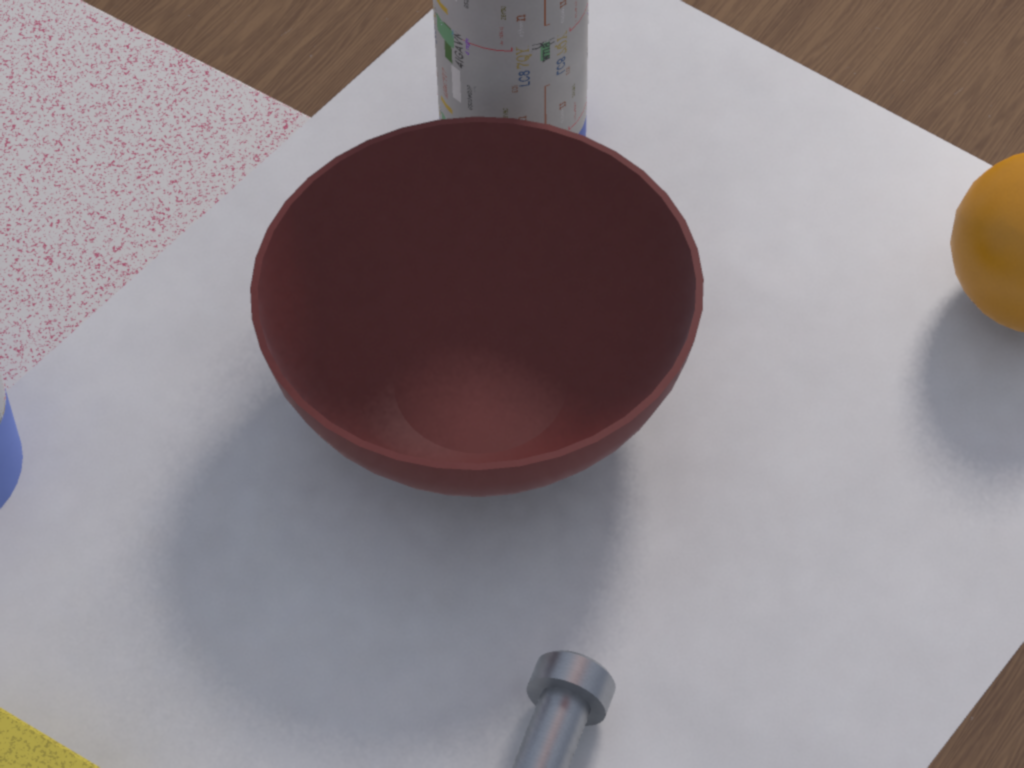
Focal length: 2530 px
Input: How far does the bowl at (477,303) lie from the point of view of this shot, in mm?
Output: The bowl at (477,303) lies at roughly 1059 millimetres from the camera.
Input: Find the distance between the bowl at (477,303) and the point at (1000,152). [mm]
Output: Going straight from the bowl at (477,303) to the point at (1000,152) covers 1108 millimetres.
Input: What depth would a depth sensor at the camera report for the point at (1000,152), in mm?
Output: The range from the camera to the point at (1000,152) is 2075 millimetres.
Input: what depth is the point at (500,203) at
[mm]
Output: The camera is separated from the point at (500,203) by 1056 millimetres.
